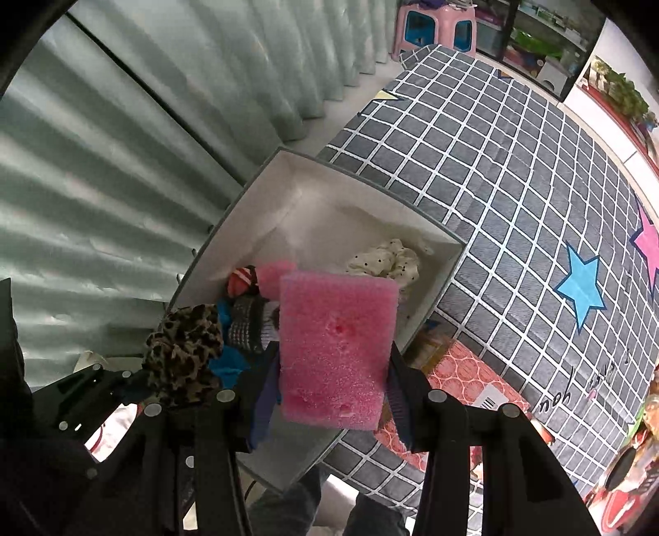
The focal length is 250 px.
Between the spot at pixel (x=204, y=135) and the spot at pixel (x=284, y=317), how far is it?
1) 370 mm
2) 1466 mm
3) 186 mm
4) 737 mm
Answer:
4) 737 mm
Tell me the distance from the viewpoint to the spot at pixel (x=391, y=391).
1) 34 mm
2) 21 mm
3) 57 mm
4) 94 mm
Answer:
4) 94 mm
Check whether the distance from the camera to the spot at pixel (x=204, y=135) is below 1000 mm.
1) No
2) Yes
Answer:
2) Yes
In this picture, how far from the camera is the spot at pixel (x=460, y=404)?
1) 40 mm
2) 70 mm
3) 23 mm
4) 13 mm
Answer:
2) 70 mm
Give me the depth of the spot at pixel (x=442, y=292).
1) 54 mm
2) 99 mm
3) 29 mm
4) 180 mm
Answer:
4) 180 mm
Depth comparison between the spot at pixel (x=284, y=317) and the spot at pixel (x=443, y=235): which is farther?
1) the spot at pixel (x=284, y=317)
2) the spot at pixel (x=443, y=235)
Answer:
2) the spot at pixel (x=443, y=235)
